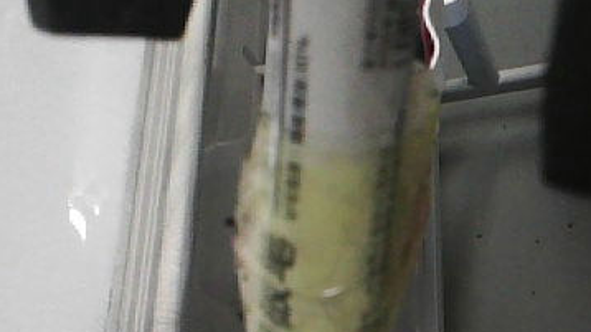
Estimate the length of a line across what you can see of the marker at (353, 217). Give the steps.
Real size ~ 1.9 cm
Endpoints: (236, 205), (420, 224)
Size in the image = sqrt((420 - 236)**2 + (224 - 205)**2) = 185 px
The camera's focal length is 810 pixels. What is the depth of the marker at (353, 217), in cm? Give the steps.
Distance = focal length * real size / size in the image = 810 * 1.9 / 185 = 8.3 cm
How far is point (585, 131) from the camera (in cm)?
6.7
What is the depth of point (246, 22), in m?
0.253
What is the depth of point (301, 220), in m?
0.077
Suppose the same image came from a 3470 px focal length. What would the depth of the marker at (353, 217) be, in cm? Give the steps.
Distance = focal length * real size / size in the image = 3470 * 1.9 / 185 = 35.6 cm
